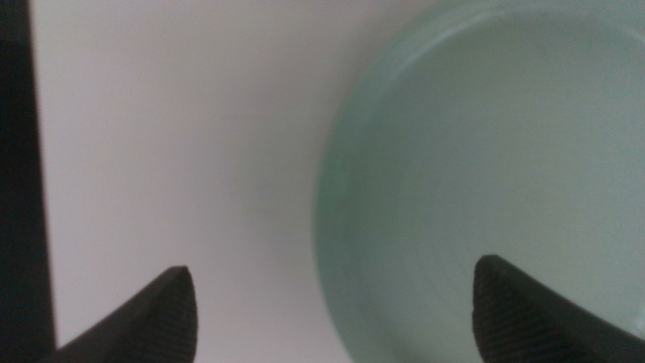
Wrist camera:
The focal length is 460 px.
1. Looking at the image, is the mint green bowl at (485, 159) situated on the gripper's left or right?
Right.
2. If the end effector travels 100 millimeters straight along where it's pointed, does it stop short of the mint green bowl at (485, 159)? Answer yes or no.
No.
